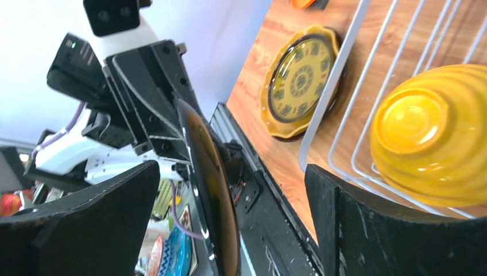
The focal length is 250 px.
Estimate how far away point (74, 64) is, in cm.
26.2
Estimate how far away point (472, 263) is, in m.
0.045
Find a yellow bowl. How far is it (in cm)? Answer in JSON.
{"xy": [428, 129], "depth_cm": 18.3}
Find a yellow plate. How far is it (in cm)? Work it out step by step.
Pixel: (298, 72)
Edges: (272, 135), (318, 25)
Apparent size = √((318 − 272)² + (135 − 25)²) = 119 px
Physical size ≈ 19.3 cm
Distance from the camera = focal length × physical size / apparent size = 250 × 19.3 / 119 = 40.5 cm
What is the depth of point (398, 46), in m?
0.304
